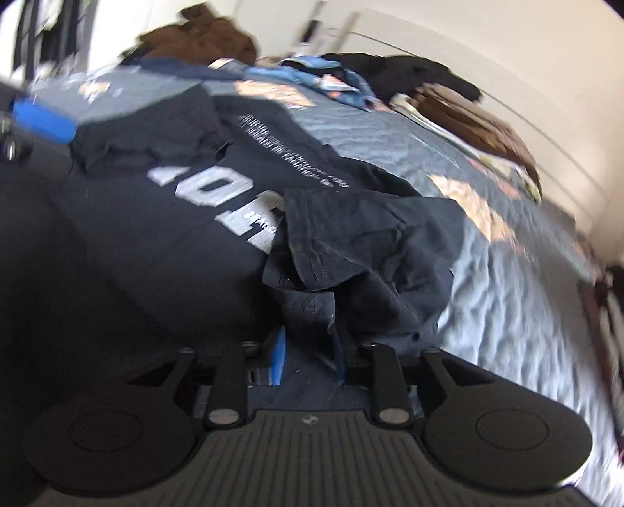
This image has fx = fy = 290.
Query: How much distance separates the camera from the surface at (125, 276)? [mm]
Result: Around 152 mm
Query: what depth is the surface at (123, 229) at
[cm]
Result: Around 18 cm
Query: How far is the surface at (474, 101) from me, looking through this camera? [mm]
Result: Around 919 mm
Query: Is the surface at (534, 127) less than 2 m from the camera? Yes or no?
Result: Yes
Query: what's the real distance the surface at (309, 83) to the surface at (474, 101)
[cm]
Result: Around 70 cm
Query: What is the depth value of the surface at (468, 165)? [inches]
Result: Around 31 in
